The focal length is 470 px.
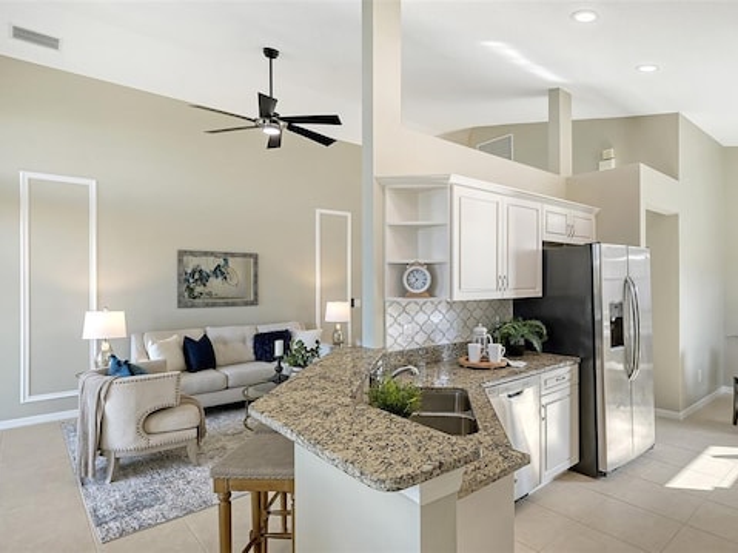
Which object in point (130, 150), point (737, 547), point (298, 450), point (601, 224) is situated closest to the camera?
point (298, 450)

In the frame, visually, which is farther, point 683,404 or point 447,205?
point 683,404

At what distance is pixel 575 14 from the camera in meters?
3.05

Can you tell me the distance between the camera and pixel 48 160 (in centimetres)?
517

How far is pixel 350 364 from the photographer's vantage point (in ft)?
8.21

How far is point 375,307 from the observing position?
10.1 ft

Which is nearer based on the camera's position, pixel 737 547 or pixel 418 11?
pixel 737 547

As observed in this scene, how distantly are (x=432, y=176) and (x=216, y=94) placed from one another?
13.0 feet

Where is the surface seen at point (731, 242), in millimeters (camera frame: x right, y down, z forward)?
(4799, -448, 5842)

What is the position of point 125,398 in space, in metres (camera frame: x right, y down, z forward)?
(-1.79, 0.91, 3.65)

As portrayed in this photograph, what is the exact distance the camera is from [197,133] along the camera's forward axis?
5.97m

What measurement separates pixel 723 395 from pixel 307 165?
20.8ft

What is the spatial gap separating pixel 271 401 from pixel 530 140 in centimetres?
533

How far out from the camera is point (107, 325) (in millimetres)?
4808

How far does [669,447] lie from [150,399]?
4387mm

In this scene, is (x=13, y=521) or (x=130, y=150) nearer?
(x=13, y=521)

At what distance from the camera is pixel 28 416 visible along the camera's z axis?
511 cm

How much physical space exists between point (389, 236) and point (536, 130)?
375 centimetres

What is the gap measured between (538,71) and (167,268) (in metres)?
4.62

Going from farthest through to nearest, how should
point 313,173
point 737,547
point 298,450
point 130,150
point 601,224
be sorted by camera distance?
point 313,173, point 130,150, point 601,224, point 737,547, point 298,450

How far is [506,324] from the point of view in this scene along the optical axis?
3566 millimetres

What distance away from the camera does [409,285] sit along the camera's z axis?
312 cm

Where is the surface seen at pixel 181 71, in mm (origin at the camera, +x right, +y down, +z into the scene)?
(-2141, -2356, 5591)
